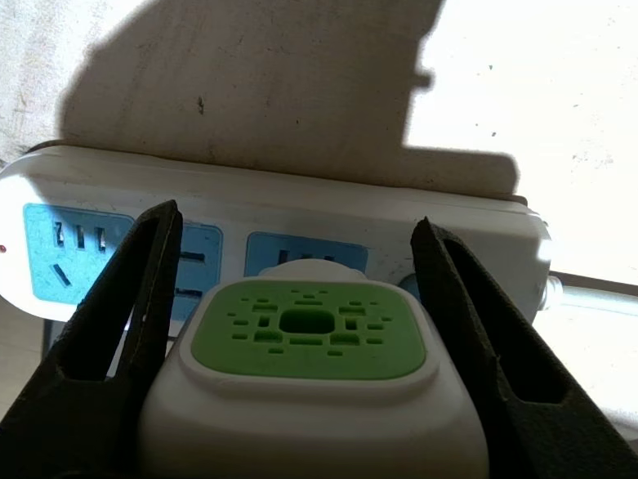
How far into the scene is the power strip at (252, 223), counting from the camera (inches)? 6.5 in, roughly.
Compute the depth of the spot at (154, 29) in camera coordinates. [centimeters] Roughly 16.8 cm.
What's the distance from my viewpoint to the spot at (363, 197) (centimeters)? 17.4 cm.
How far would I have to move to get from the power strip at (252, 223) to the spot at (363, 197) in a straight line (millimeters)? Roughly 37 mm.
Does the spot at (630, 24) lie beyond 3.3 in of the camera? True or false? True
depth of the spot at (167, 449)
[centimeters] 7.0 cm from the camera.
